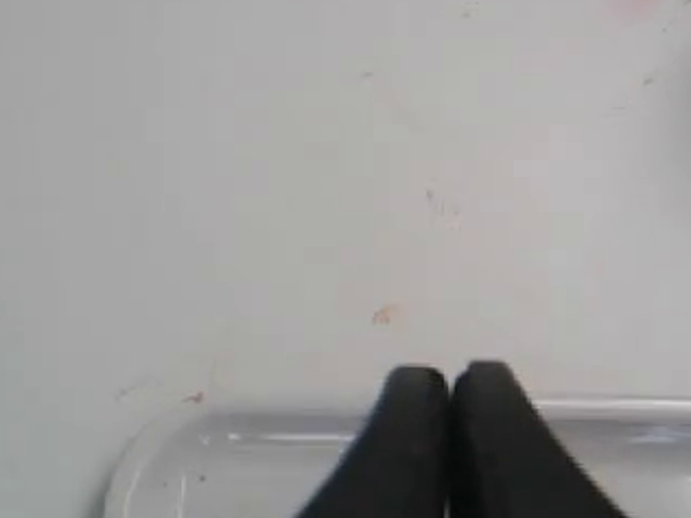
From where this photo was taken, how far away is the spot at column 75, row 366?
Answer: 306 millimeters
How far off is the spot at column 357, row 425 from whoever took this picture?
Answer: 303 millimeters
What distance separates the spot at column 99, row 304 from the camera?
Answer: 313 millimeters
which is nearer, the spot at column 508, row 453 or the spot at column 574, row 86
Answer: The spot at column 508, row 453
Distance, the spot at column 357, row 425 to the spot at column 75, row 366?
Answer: 79 millimeters
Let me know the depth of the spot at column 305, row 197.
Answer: 326 millimeters
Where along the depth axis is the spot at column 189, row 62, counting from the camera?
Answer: 341 millimeters
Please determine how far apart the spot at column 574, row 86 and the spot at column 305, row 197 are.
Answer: 95 millimeters
